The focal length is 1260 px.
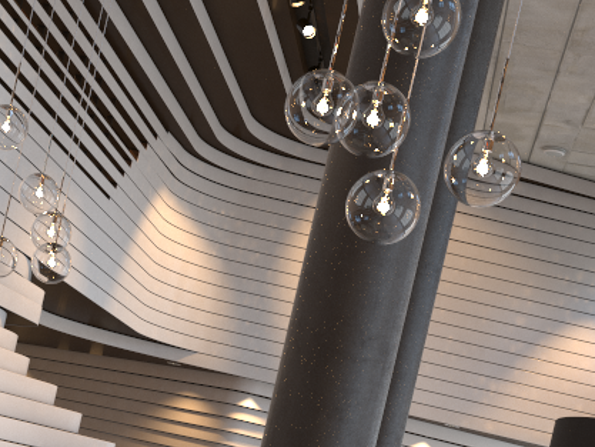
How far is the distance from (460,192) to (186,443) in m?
14.6

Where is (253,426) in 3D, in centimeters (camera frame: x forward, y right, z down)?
(1678, -56, 267)

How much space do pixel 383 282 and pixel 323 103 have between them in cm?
137

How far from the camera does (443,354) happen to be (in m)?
16.7

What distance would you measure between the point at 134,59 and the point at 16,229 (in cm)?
295

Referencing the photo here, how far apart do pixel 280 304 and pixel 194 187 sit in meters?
1.86

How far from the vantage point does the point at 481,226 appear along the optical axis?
1707cm

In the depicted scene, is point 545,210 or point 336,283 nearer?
point 336,283

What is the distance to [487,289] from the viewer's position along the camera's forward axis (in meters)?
17.0

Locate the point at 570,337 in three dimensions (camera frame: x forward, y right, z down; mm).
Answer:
(16980, 3519, 1510)

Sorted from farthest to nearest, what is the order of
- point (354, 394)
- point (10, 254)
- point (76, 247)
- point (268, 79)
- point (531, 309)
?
point (531, 309) > point (268, 79) > point (76, 247) > point (10, 254) > point (354, 394)

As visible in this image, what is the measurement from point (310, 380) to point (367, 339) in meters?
0.23

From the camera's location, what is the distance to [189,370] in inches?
671

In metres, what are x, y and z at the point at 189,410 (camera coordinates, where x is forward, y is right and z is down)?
(17.41, -1.48, 2.56)

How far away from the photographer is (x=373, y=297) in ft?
13.7

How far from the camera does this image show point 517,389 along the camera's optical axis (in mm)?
16779

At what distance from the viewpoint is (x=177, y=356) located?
16264 millimetres

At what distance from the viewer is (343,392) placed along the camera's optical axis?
13.5ft

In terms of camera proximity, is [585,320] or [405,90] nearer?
[405,90]

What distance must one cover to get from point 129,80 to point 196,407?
5.32 metres

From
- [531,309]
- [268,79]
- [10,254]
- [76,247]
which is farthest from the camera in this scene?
[531,309]

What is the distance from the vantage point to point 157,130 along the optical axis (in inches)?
584
